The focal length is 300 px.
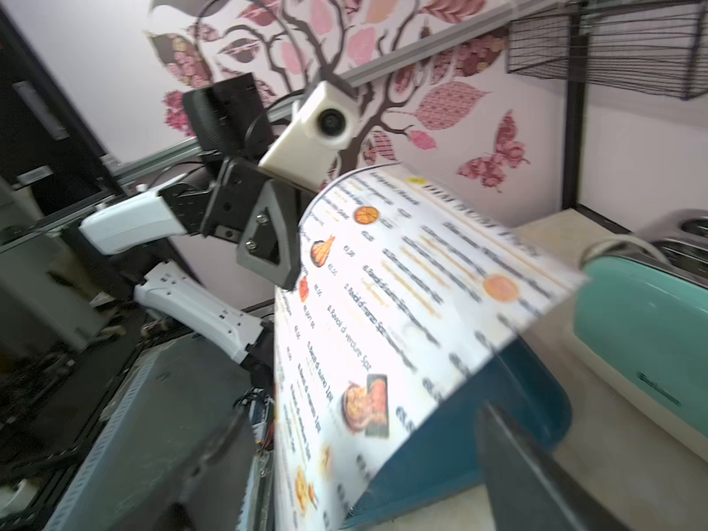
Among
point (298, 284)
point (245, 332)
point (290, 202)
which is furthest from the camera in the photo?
point (245, 332)

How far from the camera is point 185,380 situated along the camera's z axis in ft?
2.42

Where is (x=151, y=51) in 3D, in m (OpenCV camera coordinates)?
(-0.409, -0.405, 0.606)

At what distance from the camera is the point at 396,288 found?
11.5 cm

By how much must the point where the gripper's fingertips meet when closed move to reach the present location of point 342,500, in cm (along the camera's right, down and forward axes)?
(-0.8, 2.3, 0.1)

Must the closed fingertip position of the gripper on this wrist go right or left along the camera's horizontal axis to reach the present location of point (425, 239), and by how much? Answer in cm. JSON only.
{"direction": "right", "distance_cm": 2.6}

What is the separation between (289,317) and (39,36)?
2.756ft

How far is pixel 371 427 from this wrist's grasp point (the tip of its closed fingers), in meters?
0.002

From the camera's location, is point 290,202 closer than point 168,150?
Yes

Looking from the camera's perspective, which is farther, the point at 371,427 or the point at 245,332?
the point at 245,332

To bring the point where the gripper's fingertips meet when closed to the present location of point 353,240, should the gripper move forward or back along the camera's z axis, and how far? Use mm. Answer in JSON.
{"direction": "forward", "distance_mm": 47}

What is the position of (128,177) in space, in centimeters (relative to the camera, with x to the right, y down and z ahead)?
(-52.5, -19.2, 70.9)

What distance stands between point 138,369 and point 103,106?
613mm

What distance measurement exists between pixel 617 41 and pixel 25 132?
1269 millimetres

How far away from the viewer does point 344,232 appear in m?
0.15

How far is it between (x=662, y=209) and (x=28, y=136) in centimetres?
138.2

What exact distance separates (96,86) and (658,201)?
1.16 meters

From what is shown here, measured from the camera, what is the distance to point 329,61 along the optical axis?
623 mm

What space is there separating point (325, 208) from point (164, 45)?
2.236 feet

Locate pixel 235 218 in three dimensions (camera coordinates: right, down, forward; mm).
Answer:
(-91, -34, 232)

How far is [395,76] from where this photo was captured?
643 mm

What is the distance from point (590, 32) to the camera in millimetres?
558

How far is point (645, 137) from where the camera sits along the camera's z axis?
1.757 feet

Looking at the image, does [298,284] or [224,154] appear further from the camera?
[224,154]

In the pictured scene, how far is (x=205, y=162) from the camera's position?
0.969ft

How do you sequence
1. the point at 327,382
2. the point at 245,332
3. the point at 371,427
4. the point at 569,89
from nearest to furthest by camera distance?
the point at 371,427
the point at 327,382
the point at 245,332
the point at 569,89

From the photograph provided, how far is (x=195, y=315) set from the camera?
486 mm
